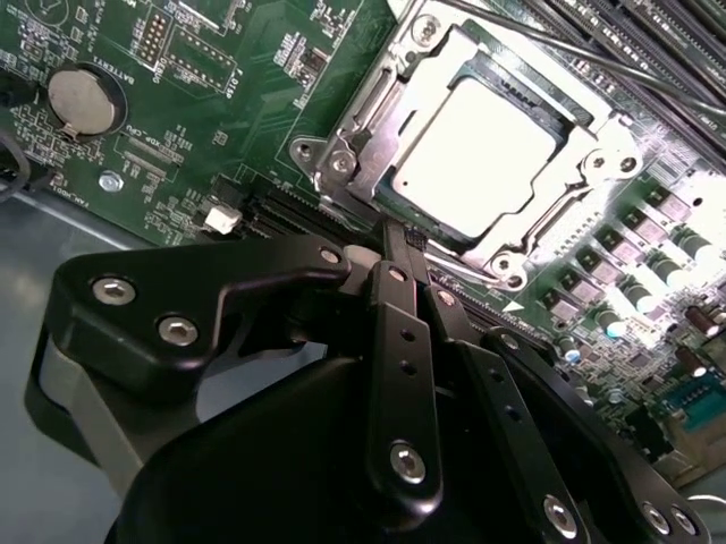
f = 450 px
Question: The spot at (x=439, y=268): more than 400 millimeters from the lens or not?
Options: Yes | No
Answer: No

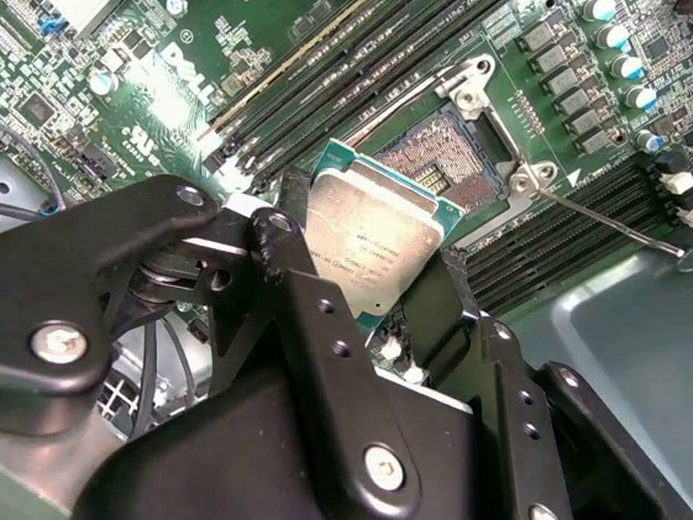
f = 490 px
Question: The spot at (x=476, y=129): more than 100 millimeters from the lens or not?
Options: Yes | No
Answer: Yes

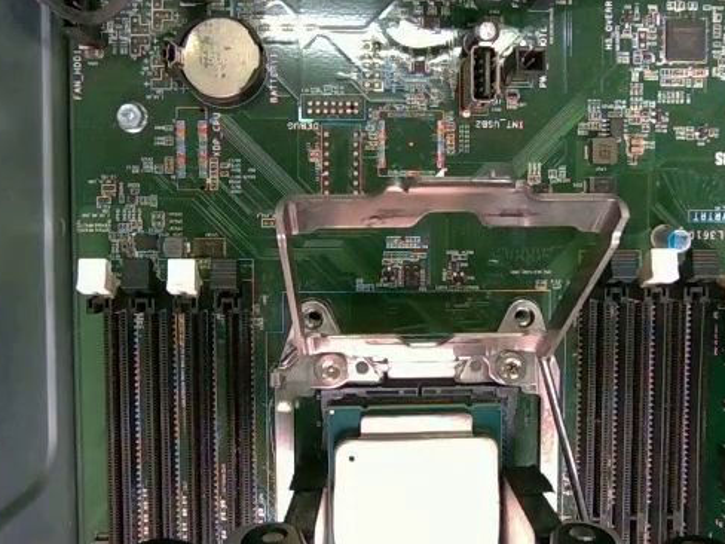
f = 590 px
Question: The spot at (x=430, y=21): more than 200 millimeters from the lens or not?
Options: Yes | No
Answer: No

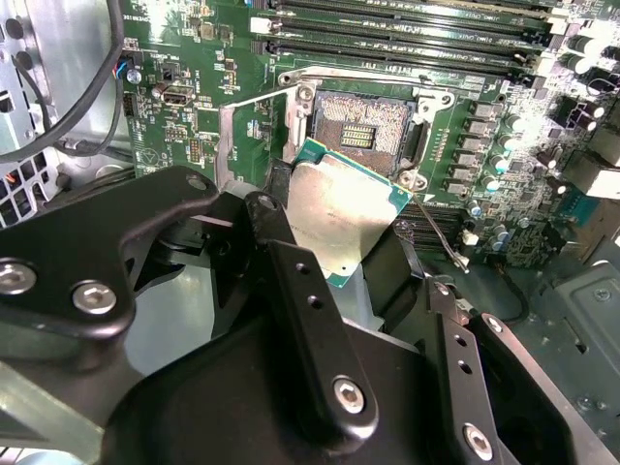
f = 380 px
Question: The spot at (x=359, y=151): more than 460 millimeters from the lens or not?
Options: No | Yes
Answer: No

